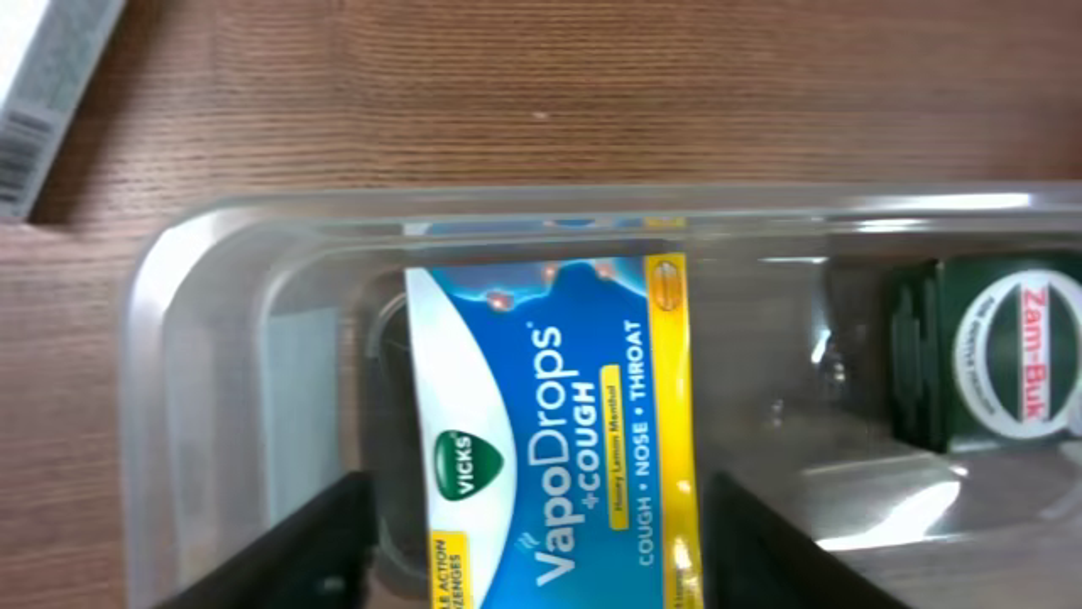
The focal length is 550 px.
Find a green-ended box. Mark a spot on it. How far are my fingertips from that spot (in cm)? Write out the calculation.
Where the fingertips would meet: at (537, 500), depth ≈ 9.5 cm
Green-ended box: at (983, 310), depth ≈ 17.1 cm
Forward = object depth - fingertip depth = 17.1 - 9.5 = 7.6 cm
Right of the fingertips ≈ 14.0 cm
Down from the fingertips ≈ -3.2 cm
Distance = √(forward² + right² + down²) = √(7.6² + 14.0² + (-3.2)²) = 16.2 cm
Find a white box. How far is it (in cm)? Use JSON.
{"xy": [54, 31], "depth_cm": 14.5}
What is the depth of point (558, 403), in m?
0.14
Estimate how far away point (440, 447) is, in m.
0.13
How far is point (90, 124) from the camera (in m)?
0.17
